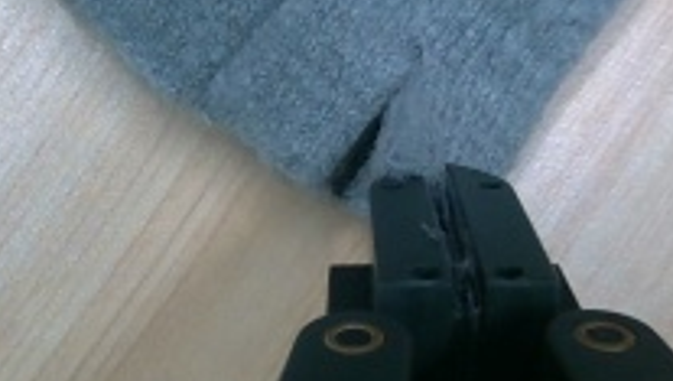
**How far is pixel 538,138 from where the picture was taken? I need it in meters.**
0.123 m.

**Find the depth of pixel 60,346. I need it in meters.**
0.118 m.

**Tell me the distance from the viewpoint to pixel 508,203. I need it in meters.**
0.097 m.

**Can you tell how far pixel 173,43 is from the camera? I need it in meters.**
0.115 m.

